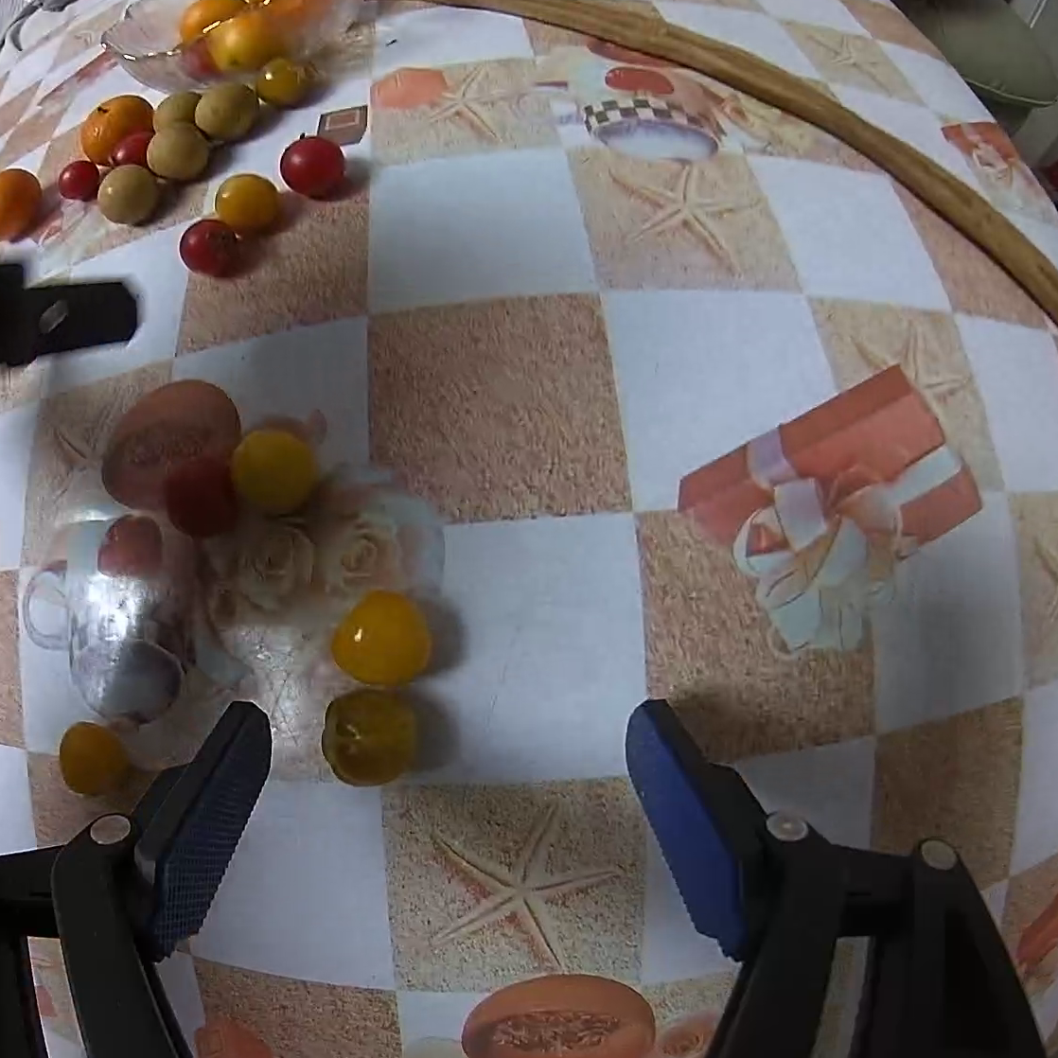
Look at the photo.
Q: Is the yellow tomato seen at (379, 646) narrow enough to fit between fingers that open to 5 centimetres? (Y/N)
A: Y.
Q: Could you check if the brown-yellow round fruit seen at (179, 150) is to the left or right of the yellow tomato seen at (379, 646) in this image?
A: Left.
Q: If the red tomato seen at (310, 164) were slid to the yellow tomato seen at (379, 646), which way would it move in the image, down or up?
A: Down.
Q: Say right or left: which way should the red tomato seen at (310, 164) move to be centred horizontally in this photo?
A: Right.
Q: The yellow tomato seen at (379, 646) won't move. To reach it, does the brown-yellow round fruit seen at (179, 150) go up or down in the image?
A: Down.
